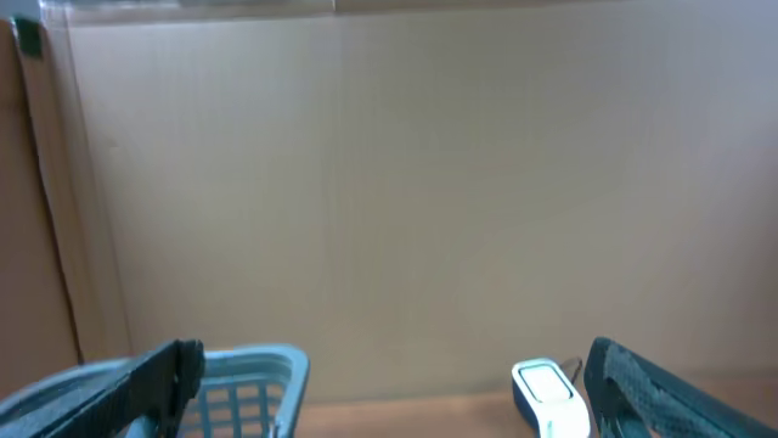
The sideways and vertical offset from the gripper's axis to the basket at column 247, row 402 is 16.6 centimeters to the left and 31.9 centimeters down.
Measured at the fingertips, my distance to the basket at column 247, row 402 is 43.6 centimeters.
